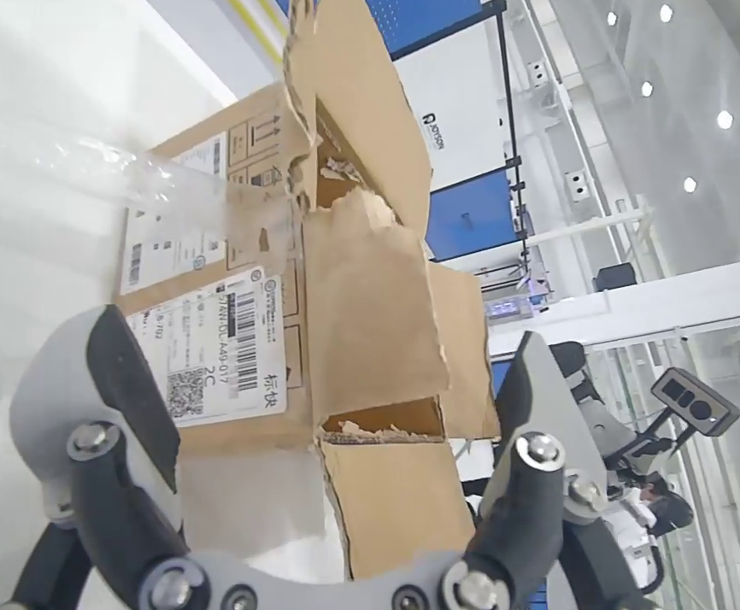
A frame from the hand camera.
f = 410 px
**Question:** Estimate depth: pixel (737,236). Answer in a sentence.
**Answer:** Pixel (737,236) lies at roughly 555 cm from the camera.

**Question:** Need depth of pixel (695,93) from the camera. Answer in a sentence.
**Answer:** Relative to the camera, pixel (695,93) sits at a depth of 557 cm.

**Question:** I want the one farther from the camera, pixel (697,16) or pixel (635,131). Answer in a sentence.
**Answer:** Of pixel (697,16) and pixel (635,131), the one with the larger depth is pixel (635,131).

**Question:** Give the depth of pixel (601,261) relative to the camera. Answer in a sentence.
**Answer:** Pixel (601,261) sits 640 cm from the camera.

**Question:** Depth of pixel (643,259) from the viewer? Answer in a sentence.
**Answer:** The estimated depth of pixel (643,259) from the camera is 634 cm.

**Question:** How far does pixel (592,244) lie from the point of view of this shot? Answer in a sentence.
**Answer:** Pixel (592,244) sits 641 cm from the camera.

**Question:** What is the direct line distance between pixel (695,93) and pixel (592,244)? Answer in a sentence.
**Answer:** Pixel (695,93) and pixel (592,244) are 230 cm apart.

